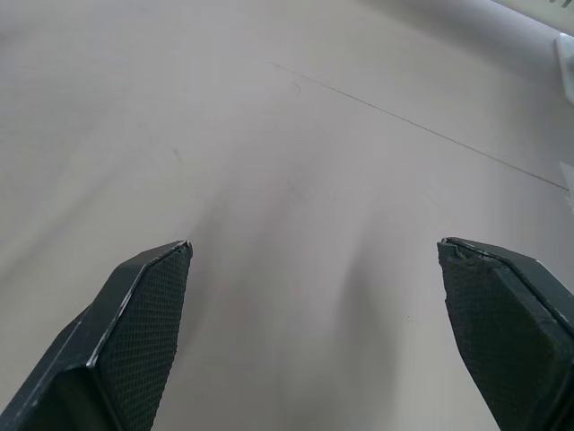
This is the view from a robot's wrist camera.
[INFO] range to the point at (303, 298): 5.3 in
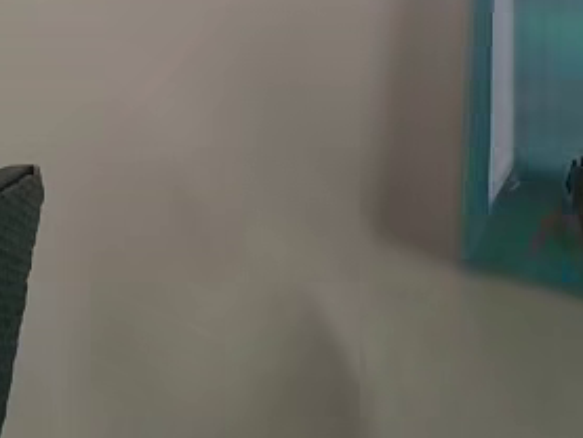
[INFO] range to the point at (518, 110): 5.4 in
